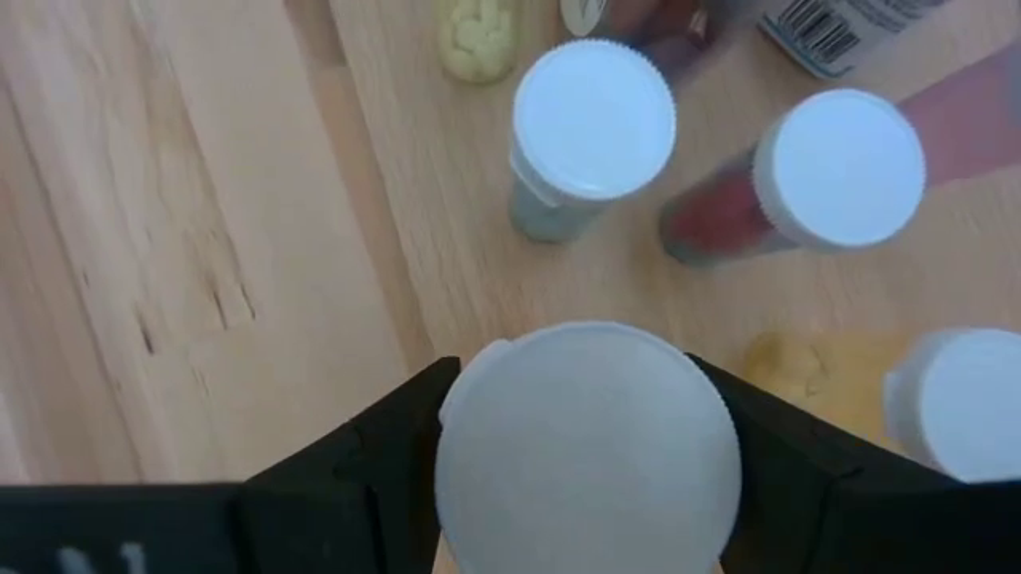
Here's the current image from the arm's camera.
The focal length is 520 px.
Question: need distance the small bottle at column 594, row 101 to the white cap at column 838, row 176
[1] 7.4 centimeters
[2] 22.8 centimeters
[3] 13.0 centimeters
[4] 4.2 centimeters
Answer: 4

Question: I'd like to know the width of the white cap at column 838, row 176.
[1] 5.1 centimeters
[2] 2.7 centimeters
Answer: 2

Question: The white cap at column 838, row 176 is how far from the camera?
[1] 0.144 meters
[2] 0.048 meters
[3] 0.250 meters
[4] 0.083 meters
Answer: 4

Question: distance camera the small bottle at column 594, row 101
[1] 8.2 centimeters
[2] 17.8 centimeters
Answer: 1

